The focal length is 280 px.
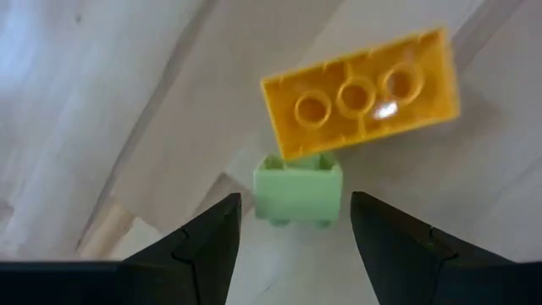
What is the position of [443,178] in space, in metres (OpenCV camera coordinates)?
(0.076, 0.010, 0.122)

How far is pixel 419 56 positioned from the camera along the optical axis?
0.09 m

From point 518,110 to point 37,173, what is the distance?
0.790ft

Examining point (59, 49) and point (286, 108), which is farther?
point (59, 49)

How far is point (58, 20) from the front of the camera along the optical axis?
132mm

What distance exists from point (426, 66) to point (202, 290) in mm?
98

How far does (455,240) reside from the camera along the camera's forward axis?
6.7 cm

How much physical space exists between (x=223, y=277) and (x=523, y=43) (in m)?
0.14

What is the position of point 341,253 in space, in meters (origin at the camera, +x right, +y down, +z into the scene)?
(0.034, 0.050, 0.138)

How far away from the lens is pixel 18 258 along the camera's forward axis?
172 millimetres

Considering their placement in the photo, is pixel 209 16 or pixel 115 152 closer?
pixel 209 16

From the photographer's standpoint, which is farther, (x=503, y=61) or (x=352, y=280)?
(x=352, y=280)

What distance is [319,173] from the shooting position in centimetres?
9.7

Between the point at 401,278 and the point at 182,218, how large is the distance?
0.11m

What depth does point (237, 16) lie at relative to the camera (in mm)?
120

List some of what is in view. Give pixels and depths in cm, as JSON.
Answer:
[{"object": "orange-yellow block", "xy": [364, 93], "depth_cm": 10.0}, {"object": "small light-green block", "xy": [298, 191], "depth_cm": 10.0}]

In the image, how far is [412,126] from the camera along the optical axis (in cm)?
9.7

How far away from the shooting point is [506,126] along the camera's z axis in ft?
0.37
